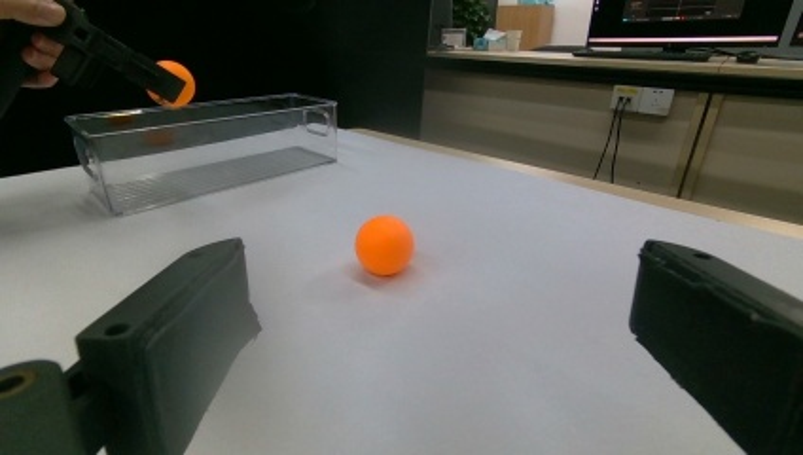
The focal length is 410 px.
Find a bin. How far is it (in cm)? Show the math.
Pixel: (203, 158)
Endpoints: (81, 166), (335, 141)
Apparent size = √((335 - 81)² + (166 - 141)²) = 255 px
Physical size ≈ 25.4 cm
Depth = focal length × physical size / apparent size = 410 × 25.4 / 255 = 40.8 cm
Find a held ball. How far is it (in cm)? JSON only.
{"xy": [186, 88], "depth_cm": 36.5}
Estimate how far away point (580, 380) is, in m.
0.20
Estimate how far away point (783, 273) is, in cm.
28.2
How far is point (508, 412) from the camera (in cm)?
18.0
